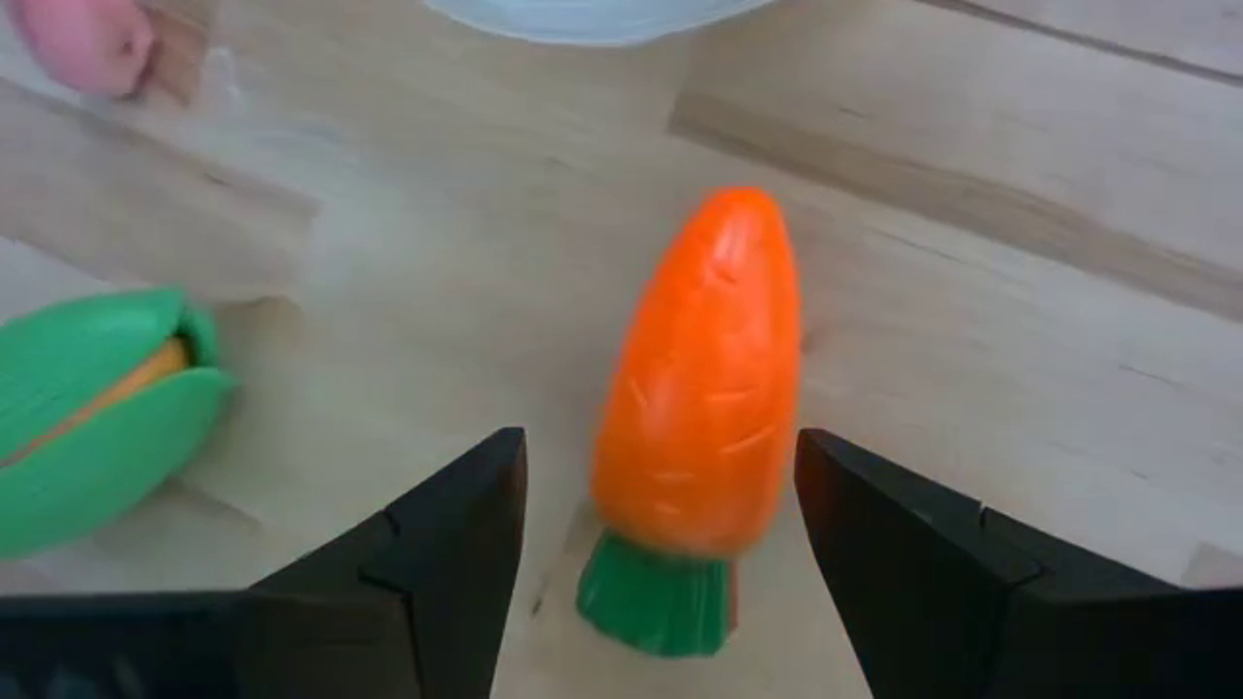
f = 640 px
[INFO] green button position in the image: No green button in this image.
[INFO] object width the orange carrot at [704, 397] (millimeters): 33
